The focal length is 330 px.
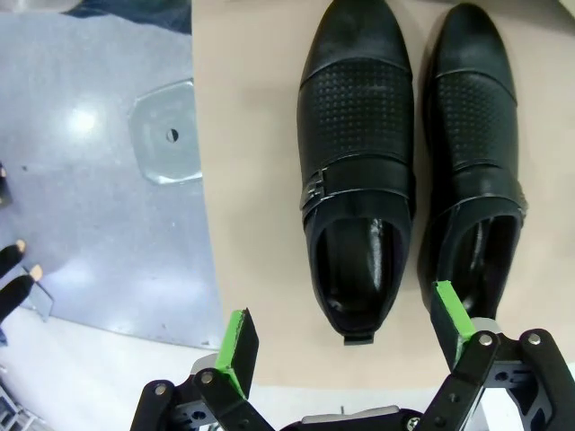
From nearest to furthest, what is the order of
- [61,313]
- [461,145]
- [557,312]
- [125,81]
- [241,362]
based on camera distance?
[241,362]
[461,145]
[557,312]
[125,81]
[61,313]

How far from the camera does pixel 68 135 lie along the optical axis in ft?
4.24

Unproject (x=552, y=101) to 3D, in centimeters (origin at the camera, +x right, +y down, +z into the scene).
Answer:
(25.6, -11.6, 22.6)

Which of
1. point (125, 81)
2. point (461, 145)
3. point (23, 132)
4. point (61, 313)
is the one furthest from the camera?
point (61, 313)

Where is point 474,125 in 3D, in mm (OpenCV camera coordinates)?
(132, -68, 198)

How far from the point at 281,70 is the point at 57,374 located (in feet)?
10.06

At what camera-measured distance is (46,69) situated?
1174mm

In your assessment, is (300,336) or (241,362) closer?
(241,362)

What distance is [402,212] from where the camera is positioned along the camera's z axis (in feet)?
0.63

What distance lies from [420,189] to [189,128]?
66.7 centimetres

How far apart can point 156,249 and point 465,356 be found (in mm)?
1525

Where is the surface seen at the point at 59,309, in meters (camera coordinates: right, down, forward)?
(-1.560, 0.602, 1.779)

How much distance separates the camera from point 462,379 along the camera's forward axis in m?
0.07

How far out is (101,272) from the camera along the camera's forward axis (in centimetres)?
157.1

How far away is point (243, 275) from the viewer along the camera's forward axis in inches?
13.23

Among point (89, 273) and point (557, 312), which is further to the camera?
point (89, 273)

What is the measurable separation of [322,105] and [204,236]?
1.23 meters

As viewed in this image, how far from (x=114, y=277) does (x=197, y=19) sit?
1644 mm

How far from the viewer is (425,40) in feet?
0.76

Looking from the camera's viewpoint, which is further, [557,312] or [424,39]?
[557,312]

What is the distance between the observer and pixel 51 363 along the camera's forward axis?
203.1cm

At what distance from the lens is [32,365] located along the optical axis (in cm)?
215.3

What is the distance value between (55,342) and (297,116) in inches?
103.26
